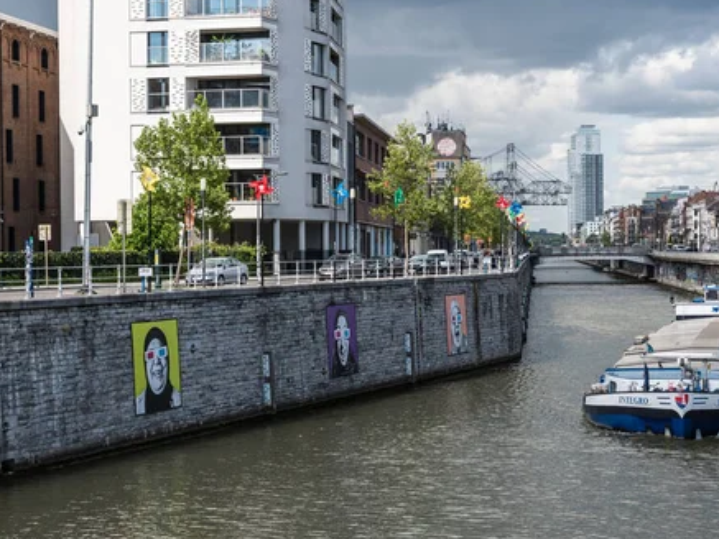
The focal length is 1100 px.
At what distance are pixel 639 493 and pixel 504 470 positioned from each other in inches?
161

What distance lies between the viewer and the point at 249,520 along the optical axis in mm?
25876

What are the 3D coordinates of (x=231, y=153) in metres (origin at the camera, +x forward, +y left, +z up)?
(69.80, 8.14, 7.36)

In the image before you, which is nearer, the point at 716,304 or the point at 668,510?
the point at 668,510

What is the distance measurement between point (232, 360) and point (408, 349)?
12.9 meters

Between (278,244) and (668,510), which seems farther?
(278,244)

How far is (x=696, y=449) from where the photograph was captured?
33579 mm

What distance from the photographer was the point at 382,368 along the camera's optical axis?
47.3 metres

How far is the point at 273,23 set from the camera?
228ft

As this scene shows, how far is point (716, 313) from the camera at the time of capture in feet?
189

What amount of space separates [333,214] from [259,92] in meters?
12.8

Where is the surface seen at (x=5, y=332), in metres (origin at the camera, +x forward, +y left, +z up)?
(29.55, 9.47, -1.69)

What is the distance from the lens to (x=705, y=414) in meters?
34.6

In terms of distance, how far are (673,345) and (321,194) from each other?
36.2 meters

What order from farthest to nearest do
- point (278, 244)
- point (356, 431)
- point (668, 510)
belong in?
1. point (278, 244)
2. point (356, 431)
3. point (668, 510)

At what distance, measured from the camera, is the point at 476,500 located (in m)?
27.5

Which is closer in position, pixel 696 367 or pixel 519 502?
pixel 519 502

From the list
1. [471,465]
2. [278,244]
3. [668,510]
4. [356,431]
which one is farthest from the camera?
[278,244]

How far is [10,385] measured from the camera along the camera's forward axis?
29507mm

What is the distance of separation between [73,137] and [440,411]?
149ft

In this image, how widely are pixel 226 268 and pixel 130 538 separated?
25331mm

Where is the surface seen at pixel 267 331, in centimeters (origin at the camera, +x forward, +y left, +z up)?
(4022, 336, -225)

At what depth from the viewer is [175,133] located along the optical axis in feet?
204
